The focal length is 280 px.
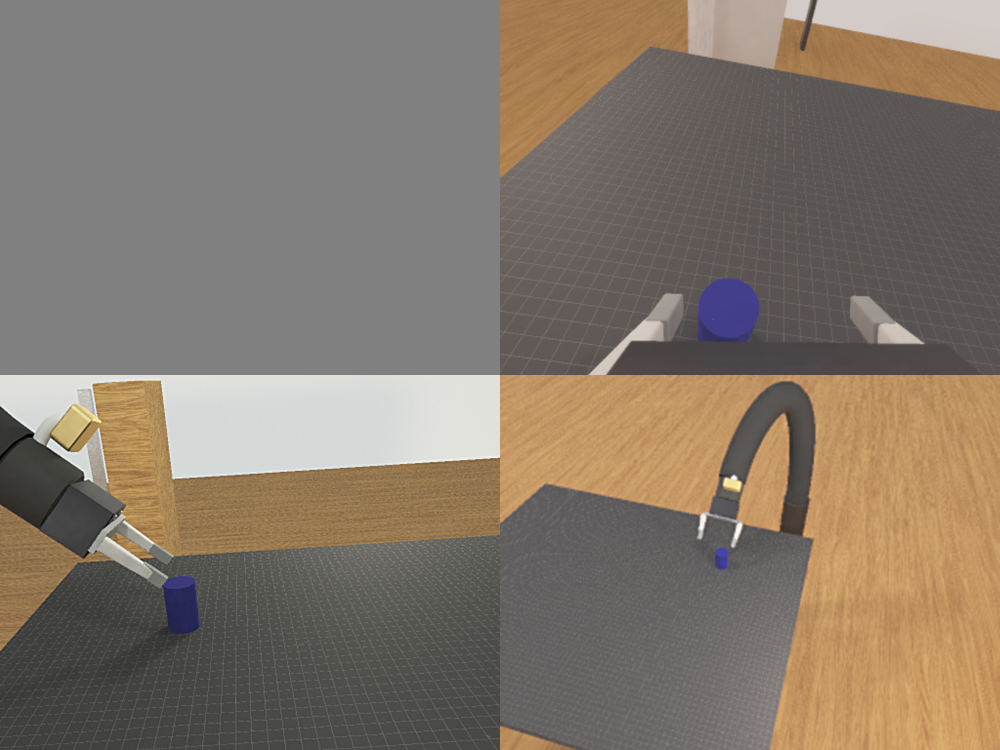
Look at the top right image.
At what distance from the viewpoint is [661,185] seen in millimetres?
299

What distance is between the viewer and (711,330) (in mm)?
146

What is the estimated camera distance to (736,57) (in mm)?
2304

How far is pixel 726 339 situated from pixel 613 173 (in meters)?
0.23

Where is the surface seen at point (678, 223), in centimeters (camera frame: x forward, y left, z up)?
(26.4, 6.9, -3.5)

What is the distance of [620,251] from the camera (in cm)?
23.3

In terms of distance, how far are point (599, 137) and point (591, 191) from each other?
0.09 meters

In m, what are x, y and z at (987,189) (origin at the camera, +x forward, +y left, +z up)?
(0.381, -0.322, -0.005)

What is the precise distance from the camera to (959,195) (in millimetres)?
362

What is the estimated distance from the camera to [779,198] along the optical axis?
0.31 metres

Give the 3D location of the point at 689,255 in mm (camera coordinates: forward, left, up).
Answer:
(239, 53, -60)

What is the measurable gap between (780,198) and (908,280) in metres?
0.15

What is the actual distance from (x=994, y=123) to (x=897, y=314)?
1.776 ft

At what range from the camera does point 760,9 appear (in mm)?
2073

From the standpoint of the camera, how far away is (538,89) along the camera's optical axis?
5.482 ft

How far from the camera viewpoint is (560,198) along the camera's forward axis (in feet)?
0.87

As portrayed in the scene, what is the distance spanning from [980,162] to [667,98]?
1.620 ft
